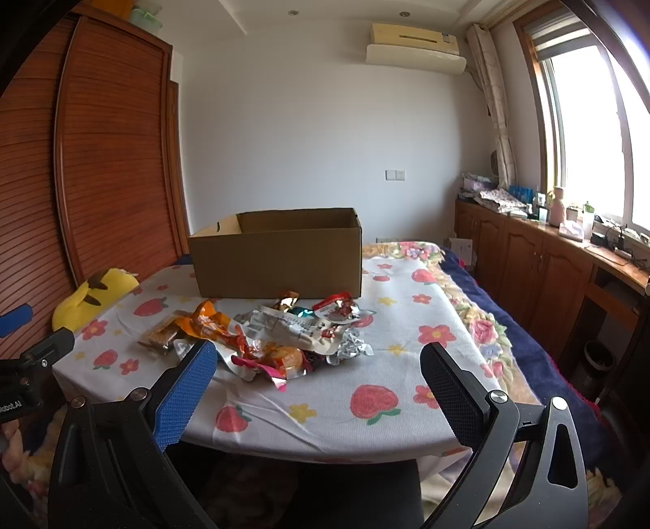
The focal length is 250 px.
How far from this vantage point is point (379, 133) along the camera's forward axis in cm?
175.9

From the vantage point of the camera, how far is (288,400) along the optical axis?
0.716 ft

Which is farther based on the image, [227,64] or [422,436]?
[227,64]

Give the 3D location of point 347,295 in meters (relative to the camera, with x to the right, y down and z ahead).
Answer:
(0.044, 0.041, 0.384)

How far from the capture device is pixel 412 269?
0.504 m

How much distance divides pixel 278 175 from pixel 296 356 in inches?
75.88

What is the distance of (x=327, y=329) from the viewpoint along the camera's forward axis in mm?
297

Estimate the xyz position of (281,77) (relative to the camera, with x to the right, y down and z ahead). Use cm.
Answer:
(-30.6, -157.2, 160.1)

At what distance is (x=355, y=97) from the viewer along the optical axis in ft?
5.420

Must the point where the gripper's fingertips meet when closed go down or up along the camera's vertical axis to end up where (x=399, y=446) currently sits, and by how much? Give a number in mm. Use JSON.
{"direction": "down", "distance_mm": 109}

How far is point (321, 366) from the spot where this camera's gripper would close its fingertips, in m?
0.152

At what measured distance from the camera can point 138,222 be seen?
880 millimetres

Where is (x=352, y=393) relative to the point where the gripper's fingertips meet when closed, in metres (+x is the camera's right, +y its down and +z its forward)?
(0.032, 0.085, 0.093)

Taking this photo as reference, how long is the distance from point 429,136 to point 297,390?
2144 mm

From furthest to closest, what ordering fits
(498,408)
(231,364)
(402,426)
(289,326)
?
(289,326) → (231,364) → (402,426) → (498,408)

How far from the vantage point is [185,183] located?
1991mm

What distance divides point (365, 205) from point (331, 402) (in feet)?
6.353

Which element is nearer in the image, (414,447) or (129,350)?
(414,447)

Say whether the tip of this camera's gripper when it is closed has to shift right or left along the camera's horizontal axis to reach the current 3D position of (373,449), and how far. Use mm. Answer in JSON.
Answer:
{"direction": "right", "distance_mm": 44}

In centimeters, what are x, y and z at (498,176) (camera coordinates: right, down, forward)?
(151.5, -77.7, 161.2)

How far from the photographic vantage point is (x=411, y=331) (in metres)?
0.310

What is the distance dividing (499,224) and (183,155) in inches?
101.60

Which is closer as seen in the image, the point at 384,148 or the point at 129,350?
the point at 129,350

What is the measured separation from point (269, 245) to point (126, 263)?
0.832 m

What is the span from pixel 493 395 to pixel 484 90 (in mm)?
2291

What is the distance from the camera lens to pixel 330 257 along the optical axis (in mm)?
381

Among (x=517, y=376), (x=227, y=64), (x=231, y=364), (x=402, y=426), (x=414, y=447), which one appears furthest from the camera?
(x=227, y=64)
